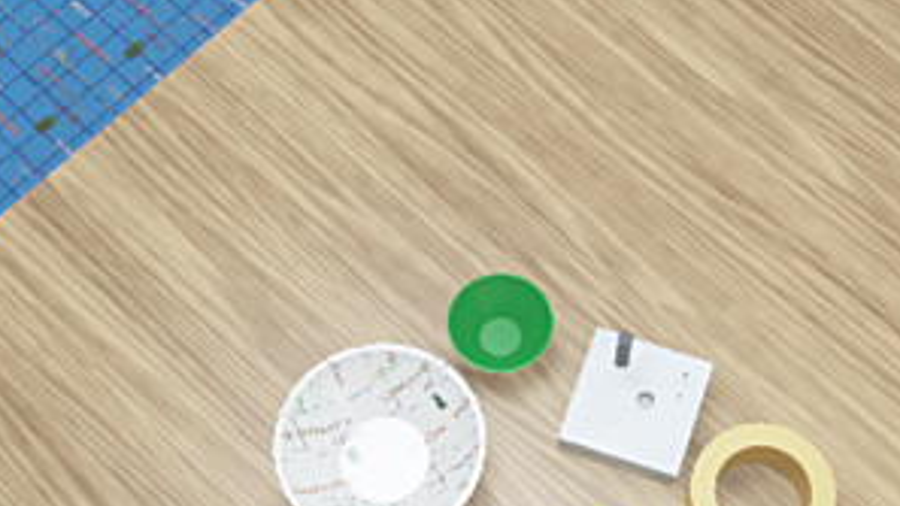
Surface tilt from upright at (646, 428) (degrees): 90 degrees
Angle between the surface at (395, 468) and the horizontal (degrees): 0 degrees
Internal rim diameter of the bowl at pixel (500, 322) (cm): 8.5 centimetres
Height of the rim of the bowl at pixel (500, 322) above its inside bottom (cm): 3.2 centimetres
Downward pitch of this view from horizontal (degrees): 64 degrees
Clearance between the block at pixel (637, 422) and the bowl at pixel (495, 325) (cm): 3.2 centimetres
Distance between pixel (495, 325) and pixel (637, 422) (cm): 15.2 centimetres
